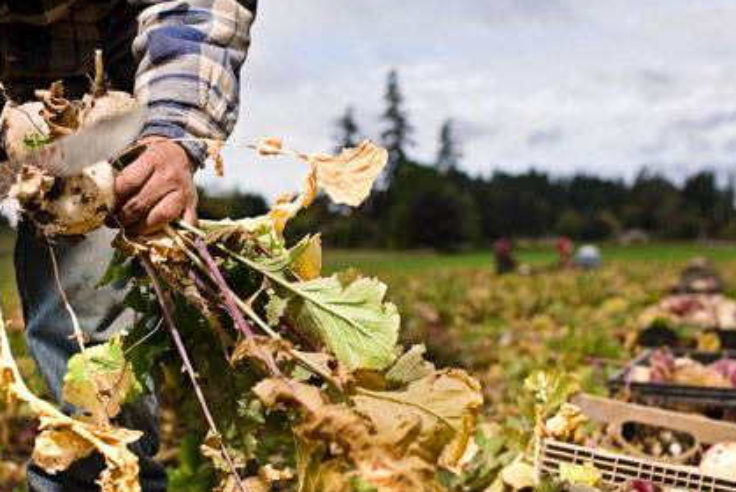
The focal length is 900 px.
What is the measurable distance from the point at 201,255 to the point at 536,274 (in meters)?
16.2

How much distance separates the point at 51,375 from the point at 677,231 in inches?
2907

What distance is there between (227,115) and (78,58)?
0.49 metres

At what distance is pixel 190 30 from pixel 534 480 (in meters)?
1.33

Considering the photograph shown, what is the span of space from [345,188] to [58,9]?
0.95 meters

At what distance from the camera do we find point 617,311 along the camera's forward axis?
777 centimetres

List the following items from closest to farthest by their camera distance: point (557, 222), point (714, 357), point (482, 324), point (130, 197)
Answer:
point (130, 197), point (714, 357), point (482, 324), point (557, 222)

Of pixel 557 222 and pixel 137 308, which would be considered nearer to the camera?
pixel 137 308

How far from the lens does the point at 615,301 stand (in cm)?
822

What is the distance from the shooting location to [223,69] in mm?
2030

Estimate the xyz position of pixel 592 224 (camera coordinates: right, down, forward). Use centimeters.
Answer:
(1797, -175, 7380)

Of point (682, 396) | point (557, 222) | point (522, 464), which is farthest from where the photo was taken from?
point (557, 222)

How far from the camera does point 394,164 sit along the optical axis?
4886 cm

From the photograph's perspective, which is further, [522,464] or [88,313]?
[522,464]

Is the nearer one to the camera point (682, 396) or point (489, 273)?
point (682, 396)

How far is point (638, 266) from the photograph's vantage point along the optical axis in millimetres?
21275

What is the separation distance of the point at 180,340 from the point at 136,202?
26cm

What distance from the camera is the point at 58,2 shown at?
2.13 metres

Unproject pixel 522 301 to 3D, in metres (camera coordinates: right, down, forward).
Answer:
(1.63, 0.59, 9.69)

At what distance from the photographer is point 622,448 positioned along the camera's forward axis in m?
2.62

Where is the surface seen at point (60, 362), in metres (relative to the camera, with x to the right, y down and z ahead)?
(-0.74, 0.28, 2.11)

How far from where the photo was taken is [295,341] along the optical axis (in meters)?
1.66

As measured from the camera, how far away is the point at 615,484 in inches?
83.0
